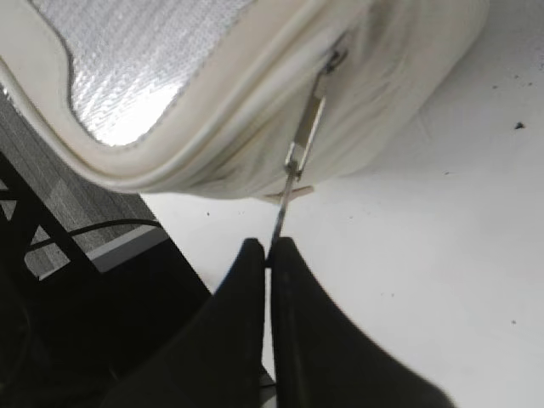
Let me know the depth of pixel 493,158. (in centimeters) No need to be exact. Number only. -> 19
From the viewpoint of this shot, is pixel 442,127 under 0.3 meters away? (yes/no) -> Yes
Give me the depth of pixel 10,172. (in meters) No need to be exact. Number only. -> 0.54
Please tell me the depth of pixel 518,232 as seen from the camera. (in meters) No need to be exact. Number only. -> 0.18
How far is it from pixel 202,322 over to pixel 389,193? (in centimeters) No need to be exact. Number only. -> 15
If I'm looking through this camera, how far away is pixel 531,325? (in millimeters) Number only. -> 181
